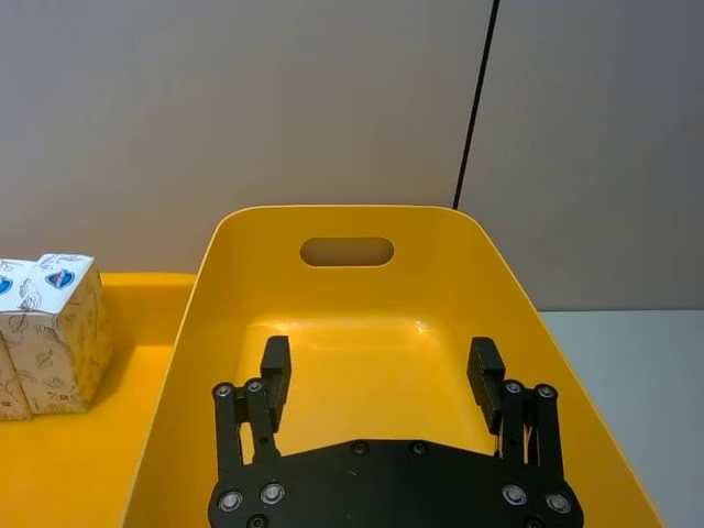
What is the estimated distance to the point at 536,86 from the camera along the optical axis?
1.006ft

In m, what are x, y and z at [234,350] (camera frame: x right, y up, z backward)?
(-0.095, -0.069, -0.346)

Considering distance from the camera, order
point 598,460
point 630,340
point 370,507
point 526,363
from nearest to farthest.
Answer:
1. point 370,507
2. point 598,460
3. point 526,363
4. point 630,340

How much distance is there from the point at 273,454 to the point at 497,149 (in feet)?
0.946

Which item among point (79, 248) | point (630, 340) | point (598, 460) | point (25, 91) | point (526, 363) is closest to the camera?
point (598, 460)

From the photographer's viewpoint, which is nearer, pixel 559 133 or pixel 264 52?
pixel 264 52

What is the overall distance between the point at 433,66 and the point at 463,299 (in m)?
0.183

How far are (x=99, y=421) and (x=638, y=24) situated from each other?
0.464 metres

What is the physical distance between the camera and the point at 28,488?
271 mm

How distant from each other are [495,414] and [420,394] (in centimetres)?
21.4

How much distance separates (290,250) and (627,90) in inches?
11.10

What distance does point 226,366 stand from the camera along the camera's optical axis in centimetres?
31.5

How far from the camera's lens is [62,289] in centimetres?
27.3

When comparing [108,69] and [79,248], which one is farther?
[79,248]

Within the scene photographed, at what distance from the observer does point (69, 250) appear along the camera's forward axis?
0.363 metres

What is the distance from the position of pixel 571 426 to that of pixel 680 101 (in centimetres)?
26.1

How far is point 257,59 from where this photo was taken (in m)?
0.286

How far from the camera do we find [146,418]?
315 mm

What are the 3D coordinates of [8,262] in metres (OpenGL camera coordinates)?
(-0.235, 0.001, -0.291)

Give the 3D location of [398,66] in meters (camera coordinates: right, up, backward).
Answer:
(0.031, 0.135, -0.295)

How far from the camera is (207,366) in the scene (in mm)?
270

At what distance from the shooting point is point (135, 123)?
1.003 feet

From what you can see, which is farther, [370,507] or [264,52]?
[264,52]
